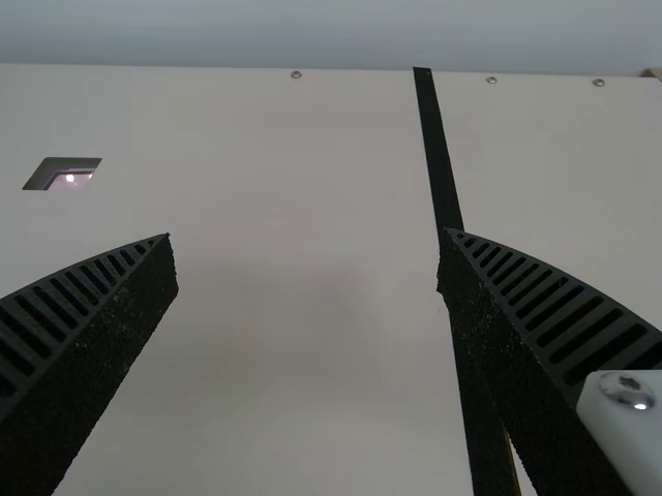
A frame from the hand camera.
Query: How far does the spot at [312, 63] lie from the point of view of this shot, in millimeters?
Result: 585 mm
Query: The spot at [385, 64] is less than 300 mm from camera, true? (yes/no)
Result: No
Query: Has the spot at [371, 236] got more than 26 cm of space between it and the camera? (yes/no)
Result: Yes
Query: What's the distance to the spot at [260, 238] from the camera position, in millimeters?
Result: 365 mm
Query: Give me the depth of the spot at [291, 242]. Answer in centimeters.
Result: 36.3 cm
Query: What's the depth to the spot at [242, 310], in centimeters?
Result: 32.0 cm
